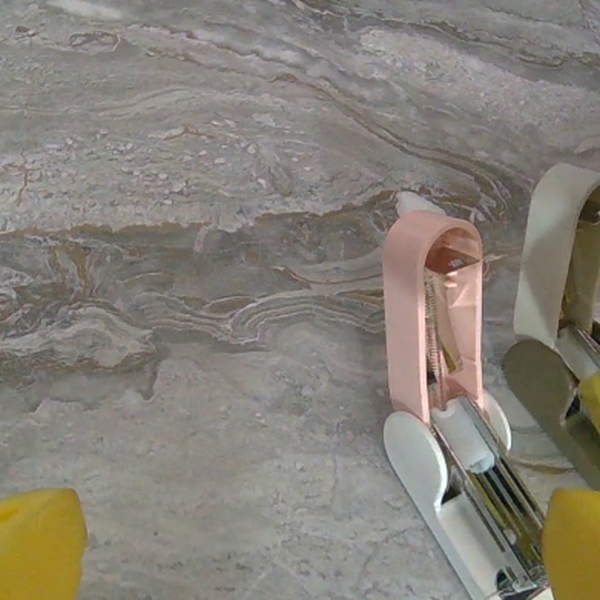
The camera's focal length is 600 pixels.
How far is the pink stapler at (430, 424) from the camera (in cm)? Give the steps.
Physical span ≈ 3.4 cm
Endpoints: (384, 435), (499, 409)
Apparent span = √((499 − 384)² + (435 − 409)²) = 118 px
Distance from the camera = focal length × physical span / apparent span = 600 × 3.4 / 118 = 17.3 cm
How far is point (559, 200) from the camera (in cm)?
16.8
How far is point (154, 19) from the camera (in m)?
0.286
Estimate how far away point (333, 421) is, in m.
0.187
